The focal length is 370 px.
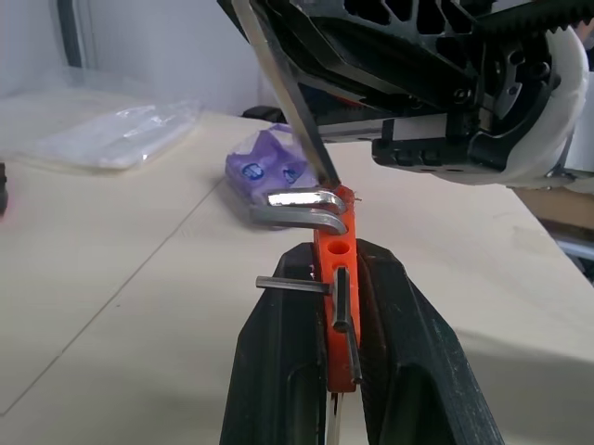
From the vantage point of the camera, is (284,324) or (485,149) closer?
(284,324)

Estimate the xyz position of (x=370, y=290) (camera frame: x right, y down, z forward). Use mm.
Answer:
(14, 13, 71)

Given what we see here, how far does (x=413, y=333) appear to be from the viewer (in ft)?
0.203

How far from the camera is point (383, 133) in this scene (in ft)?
0.385

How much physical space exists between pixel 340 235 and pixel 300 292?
0.051ft

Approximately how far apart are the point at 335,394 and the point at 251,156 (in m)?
0.344

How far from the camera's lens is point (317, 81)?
0.086m

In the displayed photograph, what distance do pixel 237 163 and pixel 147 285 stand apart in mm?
167

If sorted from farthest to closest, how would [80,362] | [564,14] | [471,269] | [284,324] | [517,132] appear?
1. [471,269]
2. [80,362]
3. [517,132]
4. [564,14]
5. [284,324]

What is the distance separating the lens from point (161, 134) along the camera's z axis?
0.512m

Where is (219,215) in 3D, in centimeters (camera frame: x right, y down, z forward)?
(-7.7, -0.9, 36.4)

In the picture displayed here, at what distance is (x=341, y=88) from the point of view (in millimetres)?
93

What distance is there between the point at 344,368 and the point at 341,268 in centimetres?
1.9

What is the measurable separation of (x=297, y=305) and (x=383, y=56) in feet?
0.192

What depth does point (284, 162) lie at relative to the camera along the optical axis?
1.251 ft

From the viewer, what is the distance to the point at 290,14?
0.067 metres

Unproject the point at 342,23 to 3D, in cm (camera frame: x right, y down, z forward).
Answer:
(0.9, -3.9, 7.1)

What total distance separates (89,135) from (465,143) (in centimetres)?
47.3

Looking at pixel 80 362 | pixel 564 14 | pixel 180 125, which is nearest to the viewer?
pixel 564 14

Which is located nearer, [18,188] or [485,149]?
[485,149]

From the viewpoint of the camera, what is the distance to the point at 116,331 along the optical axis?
0.759ft

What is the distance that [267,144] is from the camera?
0.404 metres

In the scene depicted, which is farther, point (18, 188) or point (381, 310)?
point (18, 188)
